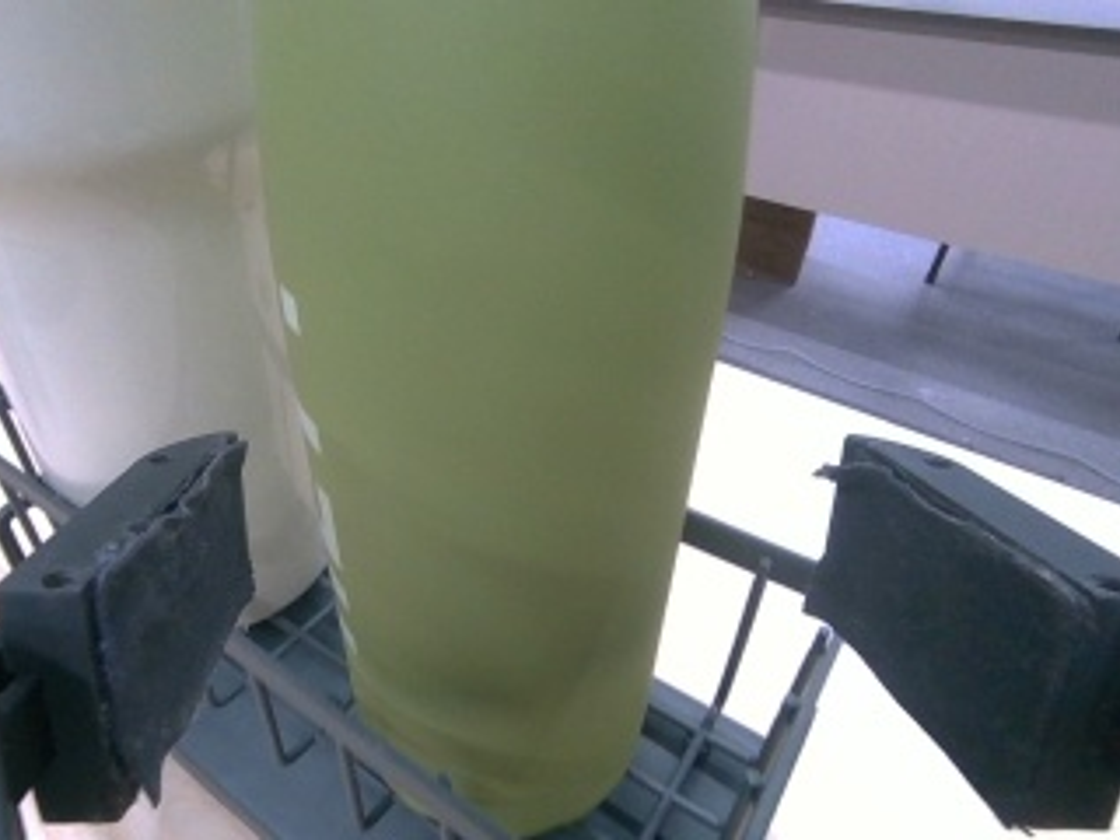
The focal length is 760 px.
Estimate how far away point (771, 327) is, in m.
1.864
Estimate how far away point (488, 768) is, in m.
0.146
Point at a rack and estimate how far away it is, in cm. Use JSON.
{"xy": [278, 747], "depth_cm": 19.0}
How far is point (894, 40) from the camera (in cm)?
128.6
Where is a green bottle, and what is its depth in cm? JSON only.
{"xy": [505, 138], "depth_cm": 8.0}
